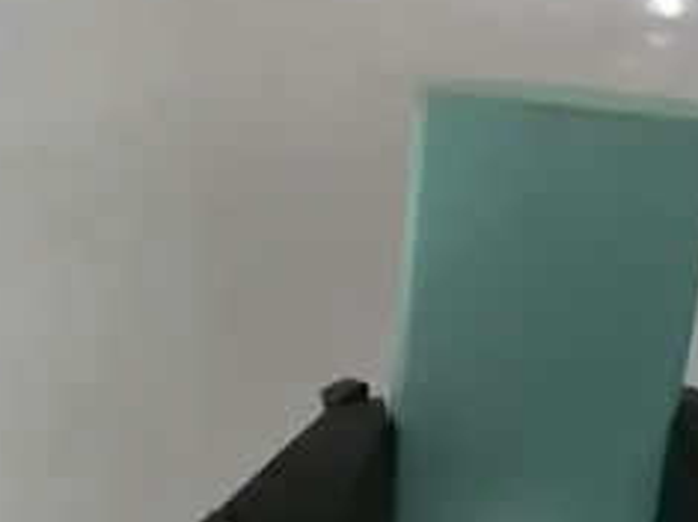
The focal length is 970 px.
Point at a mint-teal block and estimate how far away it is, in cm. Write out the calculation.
Position in the image: (562, 182)
Edge pixels: (401, 361), (682, 384)
Size in pixels = sqrt((682 - 401)^2 + (384 - 361)^2) = 282 px
Real size ≈ 2.8 cm
Depth = focal length * real size / size in pixels = 970 * 2.8 / 282 = 9.6 cm
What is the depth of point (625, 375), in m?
0.10
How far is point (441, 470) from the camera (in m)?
0.10
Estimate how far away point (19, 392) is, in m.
0.21
